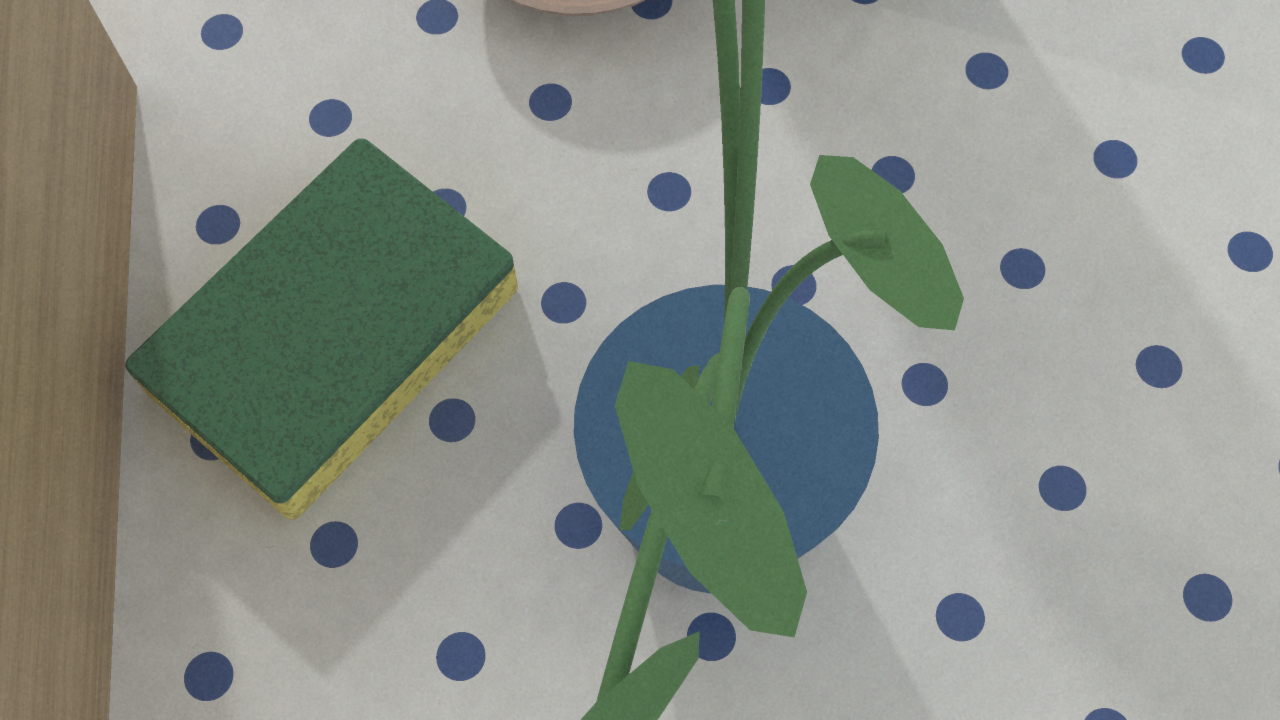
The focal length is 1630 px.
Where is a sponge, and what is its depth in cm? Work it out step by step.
Location: (325, 326)
Edges: (205, 446), (442, 200)
Span in the image = √((442 - 205)² + (446 - 200)²) = 342 px
Physical span ≈ 11.0 cm
Depth = focal length · physical span / span in the image = 1630 · 11.0 / 342 = 52.4 cm
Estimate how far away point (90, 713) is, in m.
0.484
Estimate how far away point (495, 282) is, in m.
0.529
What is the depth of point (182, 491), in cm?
52.8
